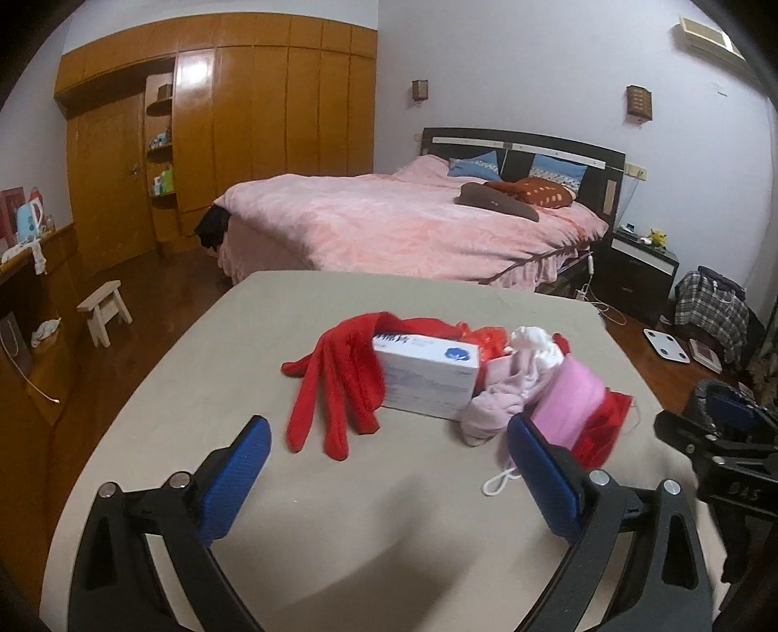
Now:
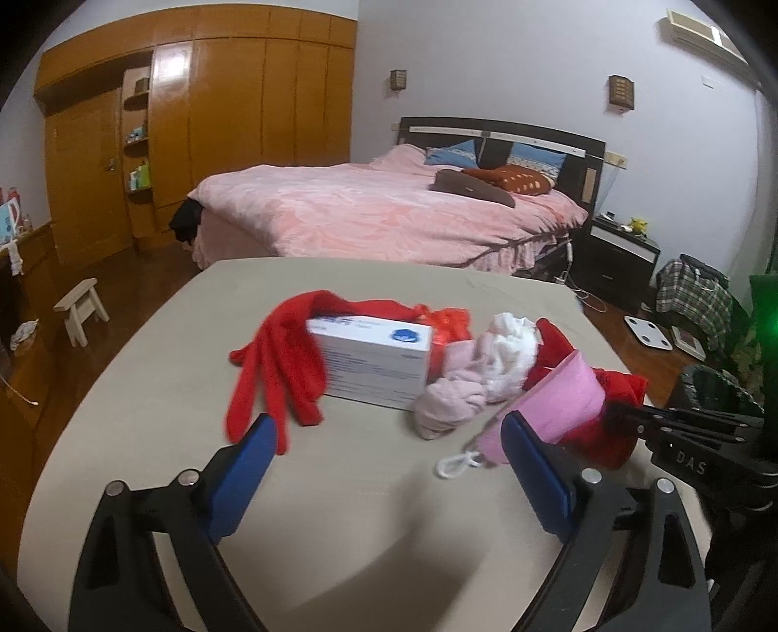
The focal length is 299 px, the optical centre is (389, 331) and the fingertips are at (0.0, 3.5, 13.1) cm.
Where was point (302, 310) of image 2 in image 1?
[367, 329]
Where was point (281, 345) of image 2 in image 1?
[344, 361]
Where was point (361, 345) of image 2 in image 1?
[417, 362]
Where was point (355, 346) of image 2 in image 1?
[412, 363]
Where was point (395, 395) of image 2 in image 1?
[445, 406]
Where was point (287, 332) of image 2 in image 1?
[350, 349]
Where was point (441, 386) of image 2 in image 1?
[484, 398]
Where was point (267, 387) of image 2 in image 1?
[329, 398]
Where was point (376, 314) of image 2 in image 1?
[425, 332]
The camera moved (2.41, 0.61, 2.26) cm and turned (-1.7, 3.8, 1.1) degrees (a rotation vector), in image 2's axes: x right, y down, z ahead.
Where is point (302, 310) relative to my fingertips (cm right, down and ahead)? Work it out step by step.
Match in image 1: (367, 329)
Lens distortion: small
With the camera's turn undone = (367, 329) rotated by (1.7, -3.8, -1.1) degrees = (347, 321)
Shift in x = 347 - 302 = 45 px
Pixels from centre = 347 - 389 = -42 px
Depth = (focal length × move right - pixels from centre × move ahead) / shift = (299 × 2.41 - (-42) × 2.26) / 45 = (720.59 - (-94.92)) / 45 = 815.51 / 45 = 18.1 cm
Right of the camera = (x - centre x) × depth / focal length = (302 - 389) × 18.1 / 299 = -5.3 cm
Down from the camera = (y - centre y) × depth / focal length = (310 - 331) × 18.1 / 299 = -1.3 cm
Offset = (right, down, depth) - fingertips = (-5.3, -1.3, 18.1) - (0.0, 3.5, 13.1) = (-5.3, -4.8, 5.0) cm
Between the fingers? no
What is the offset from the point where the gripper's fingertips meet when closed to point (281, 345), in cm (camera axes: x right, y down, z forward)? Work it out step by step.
Match in image 1: (344, 361)
Lens distortion: too large to triangulate
Depth ≈ 17.7 cm
Right of the camera ≈ -6.7 cm
Down from the camera ≈ 0.9 cm
Offset = (right, down, depth) - fingertips = (-6.7, 0.9, 17.7) - (0.0, 3.5, 13.1) = (-6.7, -2.6, 4.6) cm
Between the fingers? no
